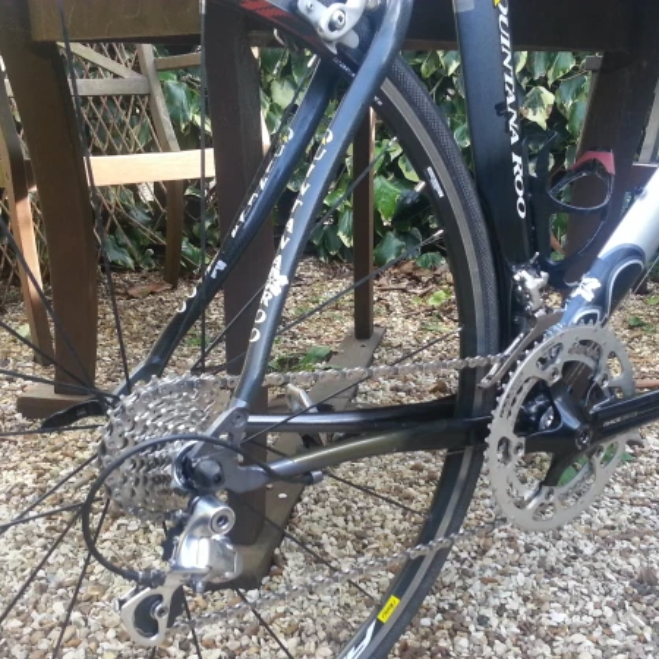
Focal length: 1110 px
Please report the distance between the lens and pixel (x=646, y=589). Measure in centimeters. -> 126.5 cm or so.
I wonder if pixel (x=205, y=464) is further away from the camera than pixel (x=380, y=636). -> no
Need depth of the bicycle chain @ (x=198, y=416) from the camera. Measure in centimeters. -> I'd estimate 88.9 cm.
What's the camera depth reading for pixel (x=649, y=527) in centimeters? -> About 138.2 cm.
